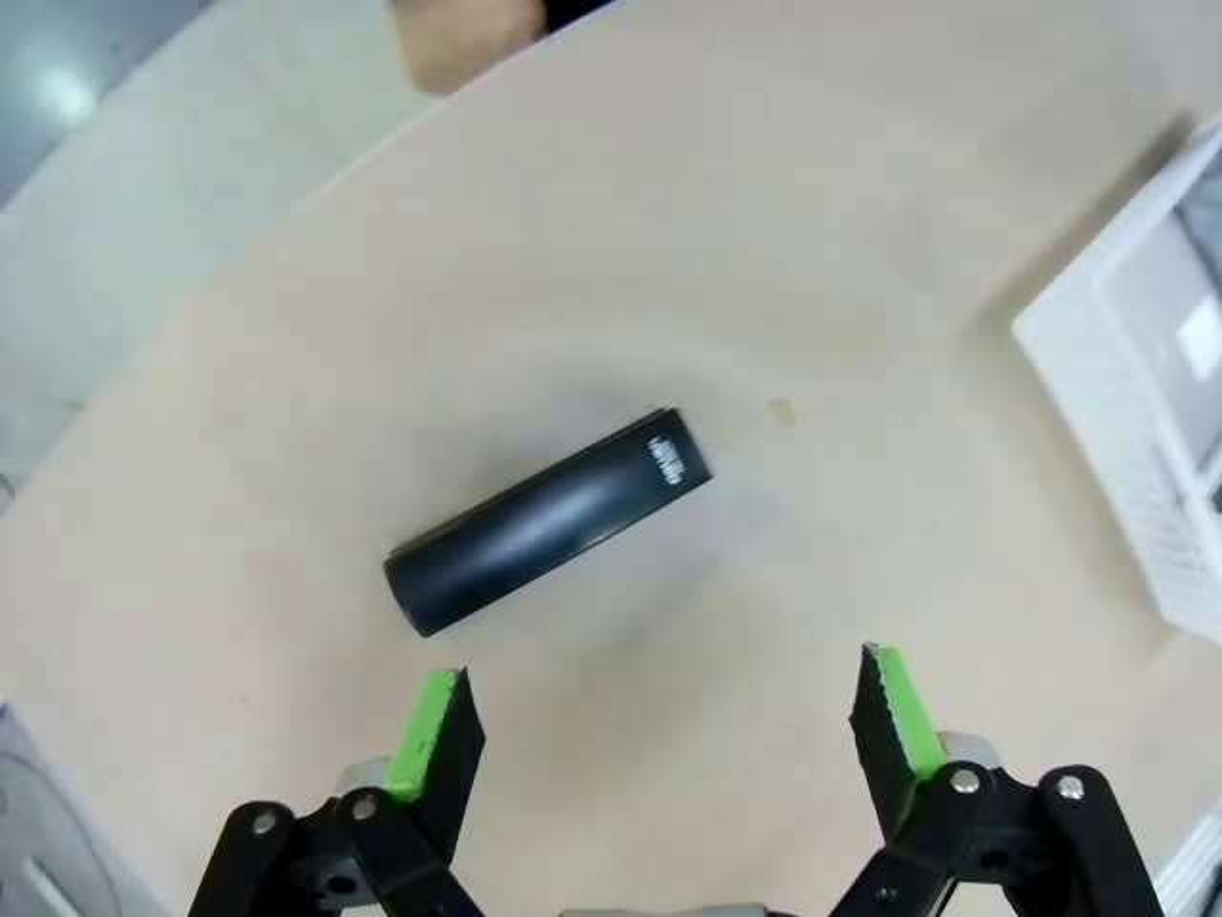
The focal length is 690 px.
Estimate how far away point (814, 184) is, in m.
0.273
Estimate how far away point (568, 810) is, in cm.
25.8
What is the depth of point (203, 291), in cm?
24.9
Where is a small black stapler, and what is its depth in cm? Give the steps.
Location: (545, 526)
Opposite edges: (396, 601), (694, 442)
Size in pixels = sqrt((694 - 396)^2 + (601 - 442)^2) = 338 px
Physical size: about 10.9 cm
Distance from the camera = focal length * physical size / size in pixels = 690 * 10.9 / 338 = 22.3 cm
